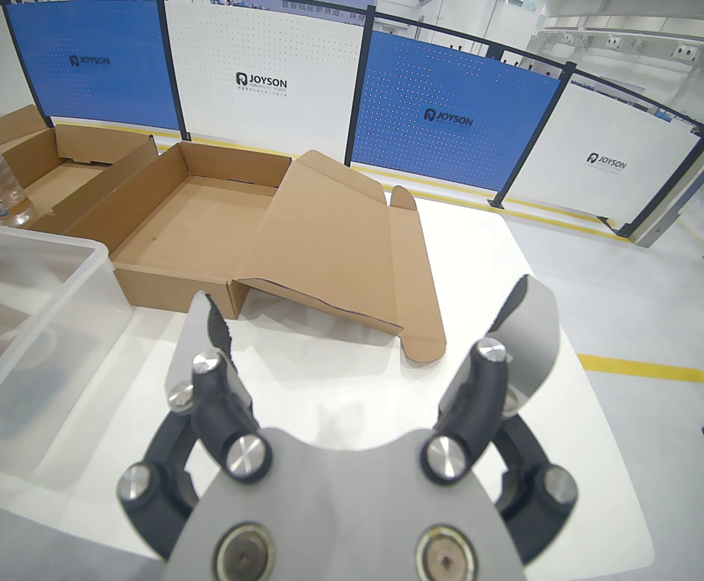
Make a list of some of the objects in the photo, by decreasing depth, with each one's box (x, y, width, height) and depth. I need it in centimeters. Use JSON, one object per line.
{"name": "white barrier panel", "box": [508, 84, 190, 138], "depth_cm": 201.9}
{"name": "blue barrier panel", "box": [352, 32, 206, 158], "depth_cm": 200.3}
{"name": "white barrier panel", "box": [166, 2, 197, 159], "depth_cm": 197.5}
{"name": "open cardboard box", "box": [64, 142, 382, 220], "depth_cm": 37.4}

